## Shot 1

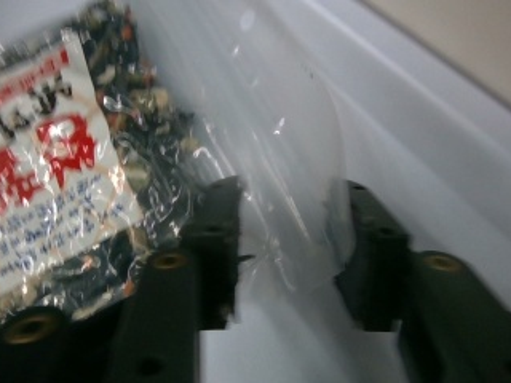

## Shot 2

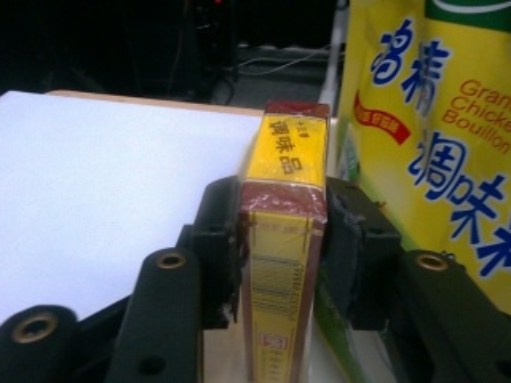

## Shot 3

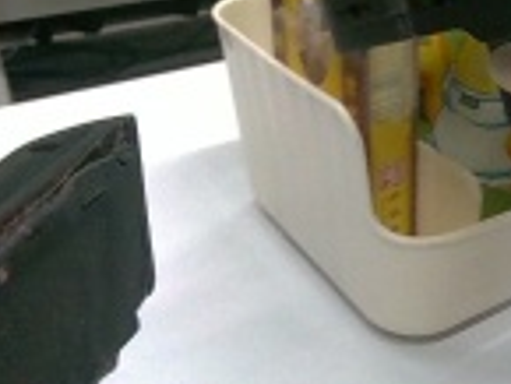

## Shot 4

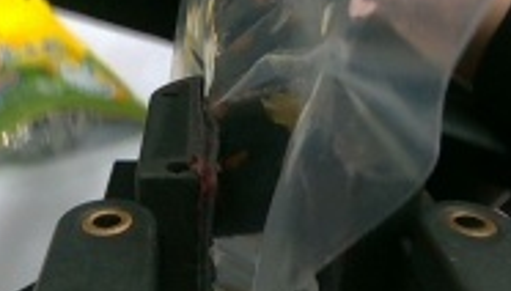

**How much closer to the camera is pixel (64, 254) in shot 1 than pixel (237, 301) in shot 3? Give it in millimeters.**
184mm.

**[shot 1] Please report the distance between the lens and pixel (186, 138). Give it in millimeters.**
About 121mm.

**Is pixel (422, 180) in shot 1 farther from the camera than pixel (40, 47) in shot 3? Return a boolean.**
False

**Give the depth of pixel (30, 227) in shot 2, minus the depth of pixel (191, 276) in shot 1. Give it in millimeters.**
182mm.

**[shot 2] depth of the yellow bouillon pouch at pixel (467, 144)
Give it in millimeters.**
About 88mm.

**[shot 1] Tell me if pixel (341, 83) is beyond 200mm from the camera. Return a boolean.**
False

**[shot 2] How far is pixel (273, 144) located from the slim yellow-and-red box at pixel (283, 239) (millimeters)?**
About 26mm.

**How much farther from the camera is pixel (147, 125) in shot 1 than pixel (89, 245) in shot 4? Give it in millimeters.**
59mm.

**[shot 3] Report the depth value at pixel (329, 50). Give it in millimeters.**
About 244mm.

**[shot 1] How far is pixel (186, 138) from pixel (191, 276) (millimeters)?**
About 67mm.

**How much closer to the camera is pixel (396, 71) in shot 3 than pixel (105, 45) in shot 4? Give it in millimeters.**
272mm.

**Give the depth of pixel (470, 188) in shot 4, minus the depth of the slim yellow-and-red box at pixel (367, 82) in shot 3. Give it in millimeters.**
226mm.

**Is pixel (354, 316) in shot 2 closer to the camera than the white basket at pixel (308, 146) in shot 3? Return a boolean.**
True

